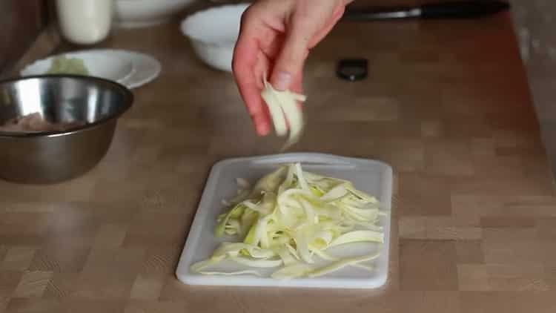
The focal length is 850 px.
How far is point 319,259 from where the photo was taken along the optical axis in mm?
1055

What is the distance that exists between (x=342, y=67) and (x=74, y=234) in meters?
0.70

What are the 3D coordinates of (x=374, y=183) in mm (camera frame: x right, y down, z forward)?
(140, 39, 1235)

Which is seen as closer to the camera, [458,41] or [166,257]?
[166,257]

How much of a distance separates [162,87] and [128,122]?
0.53ft

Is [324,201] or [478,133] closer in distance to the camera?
[324,201]

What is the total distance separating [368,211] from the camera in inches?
44.8

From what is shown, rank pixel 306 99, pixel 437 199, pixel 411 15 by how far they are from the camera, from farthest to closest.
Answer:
pixel 411 15 > pixel 306 99 > pixel 437 199

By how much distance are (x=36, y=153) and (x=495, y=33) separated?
1.02 m

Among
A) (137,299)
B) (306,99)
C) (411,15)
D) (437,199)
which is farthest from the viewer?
(411,15)

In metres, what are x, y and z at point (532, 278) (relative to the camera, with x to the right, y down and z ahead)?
(0.30, 0.15, 1.02)

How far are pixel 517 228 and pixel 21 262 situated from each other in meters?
0.64

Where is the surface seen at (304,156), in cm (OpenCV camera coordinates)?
(4, 0, 131)

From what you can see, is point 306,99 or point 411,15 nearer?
point 306,99

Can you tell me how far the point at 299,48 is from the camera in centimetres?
108

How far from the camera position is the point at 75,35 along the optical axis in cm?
181

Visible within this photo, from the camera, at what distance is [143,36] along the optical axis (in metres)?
1.90

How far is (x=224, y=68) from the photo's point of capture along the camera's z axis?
165 cm

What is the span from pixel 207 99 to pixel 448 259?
25.8 inches

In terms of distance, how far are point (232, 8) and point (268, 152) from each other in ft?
1.96

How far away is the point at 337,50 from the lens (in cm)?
175

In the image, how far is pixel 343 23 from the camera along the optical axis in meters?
1.88

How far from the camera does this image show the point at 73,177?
1.29m
